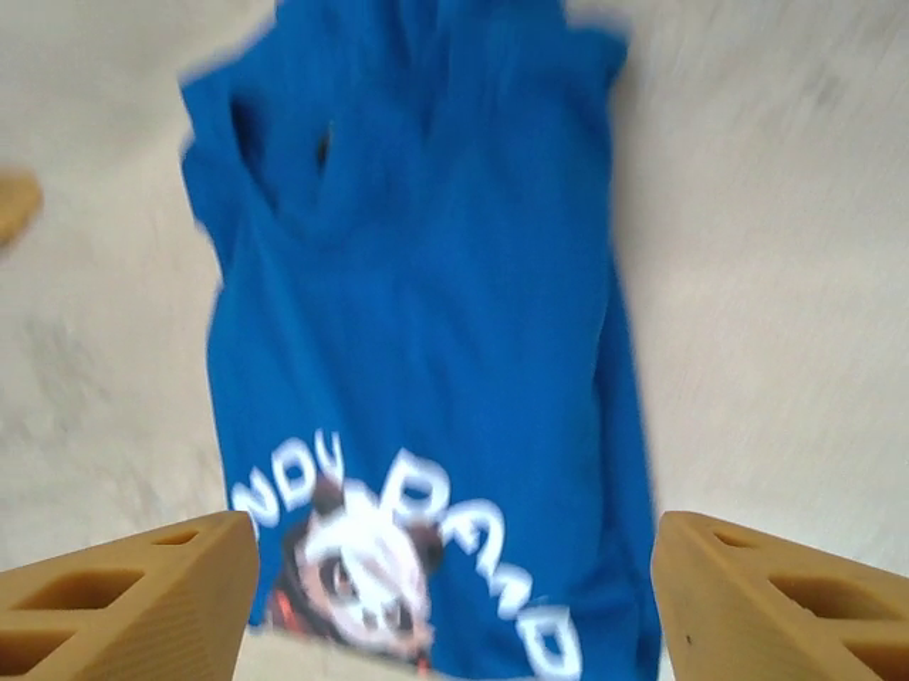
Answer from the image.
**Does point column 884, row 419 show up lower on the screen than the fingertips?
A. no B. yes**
A

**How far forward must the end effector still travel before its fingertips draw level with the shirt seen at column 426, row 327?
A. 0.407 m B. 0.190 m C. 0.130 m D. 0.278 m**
C

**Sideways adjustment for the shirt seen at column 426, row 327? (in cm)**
1.2 cm left

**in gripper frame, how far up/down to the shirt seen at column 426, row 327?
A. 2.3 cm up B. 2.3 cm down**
B

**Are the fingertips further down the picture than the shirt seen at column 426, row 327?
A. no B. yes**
B

